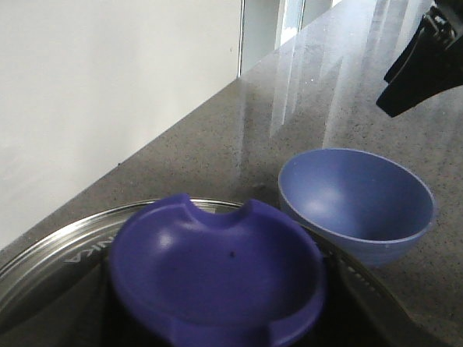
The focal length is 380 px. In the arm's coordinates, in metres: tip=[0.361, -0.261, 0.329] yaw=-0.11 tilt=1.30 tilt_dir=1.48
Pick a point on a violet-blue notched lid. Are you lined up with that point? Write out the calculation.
Violet-blue notched lid: at (216, 280)
Spot straight below the gripper: (222, 280)
Error right in the picture ≈ -0.002 m
Error up in the picture ≈ -0.003 m
Picture right, in the arm's axes = (cos(yaw), sin(yaw)) = (cos(-0.11), sin(-0.11)) = (0.994, -0.110)
Picture up, in the arm's axes = (-sin(yaw), cos(yaw)) = (0.110, 0.994)
Move = error right × picture right + error up × picture up = -0.002 × (0.994, -0.110) + (-0.003) × (0.110, 0.994) = (-0.002, -0.003) m
Target = tip + move = (0.361, -0.261) + (-0.002, -0.003) = (0.359, -0.264) m
Length of the move = √((-0.002)² + (-0.003)²) = 0.004 m
Lined up (within 0.02 m)? 0.004 < 0.02, so yes
